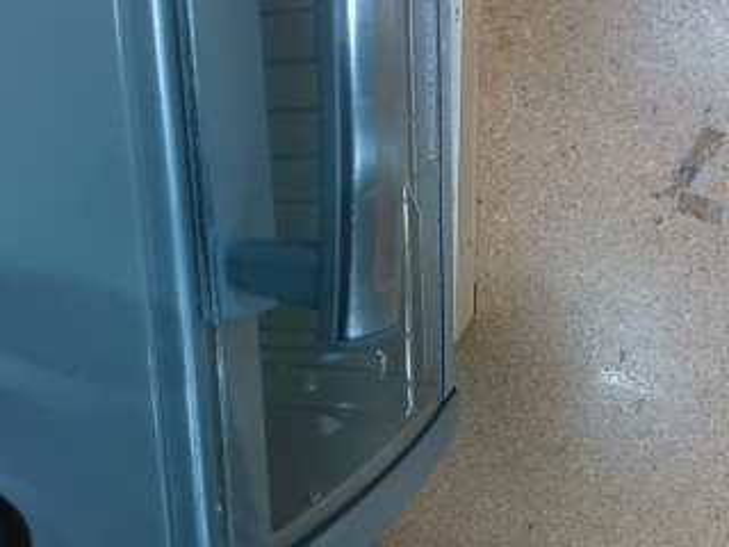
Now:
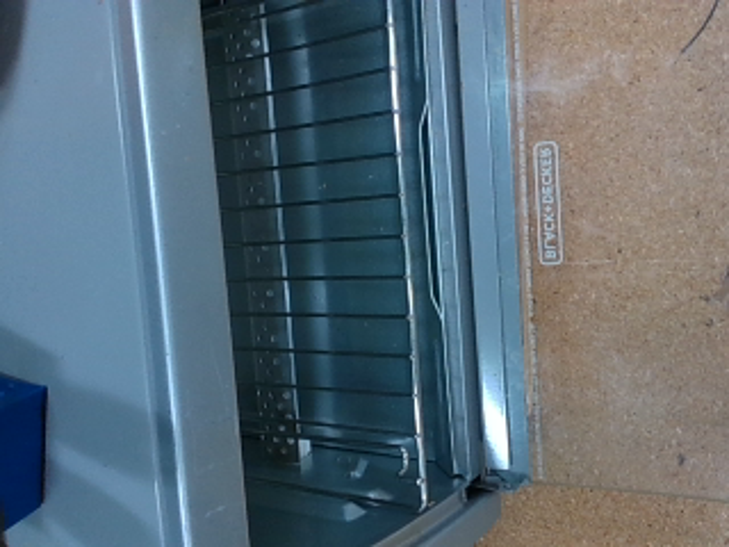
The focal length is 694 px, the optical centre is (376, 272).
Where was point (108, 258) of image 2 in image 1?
[79, 89]
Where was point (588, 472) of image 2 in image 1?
[527, 374]
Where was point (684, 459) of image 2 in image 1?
[625, 354]
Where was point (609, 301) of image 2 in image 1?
[559, 200]
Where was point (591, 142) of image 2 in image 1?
[550, 29]
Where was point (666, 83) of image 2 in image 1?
out of view
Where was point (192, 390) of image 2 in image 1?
[207, 269]
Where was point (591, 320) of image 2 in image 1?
[539, 220]
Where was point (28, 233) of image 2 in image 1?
out of view
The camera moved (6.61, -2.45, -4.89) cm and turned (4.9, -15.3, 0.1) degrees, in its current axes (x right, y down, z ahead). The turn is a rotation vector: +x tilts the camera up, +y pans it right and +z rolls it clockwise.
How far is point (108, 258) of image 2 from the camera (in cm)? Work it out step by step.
Same point in image 1: (79, 89)
Lens distortion: small
With the camera's turn undone = (79, 89) rotated by (-4.9, 15.3, -0.1) degrees = (283, 162)
Shift in x = 283 - 108 = 175 px
Pixels from centre = 283 - 376 = -93 px
Depth = (focal length * move right - pixels from centre * move ahead) / shift = (694 * 6.61 - (-93) * (-4.89)) / 175 = (4587.34 - 454.77) / 175 = 4132.57 / 175 = 23.6 cm
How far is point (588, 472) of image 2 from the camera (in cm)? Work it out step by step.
Same point in image 1: (527, 374)
Lens distortion: small
With the camera's turn undone = (527, 374) rotated by (-4.9, 15.3, -0.1) degrees = (744, 449)
Shift in x = 744 - 588 = 156 px
Pixels from centre = 744 - 376 = 368 px
Depth = (focal length * move right - pixels from centre * move ahead) / shift = (694 * 6.61 - 368 * (-4.89)) / 156 = (4587.34 - (-1799.52)) / 156 = 6386.86 / 156 = 40.9 cm
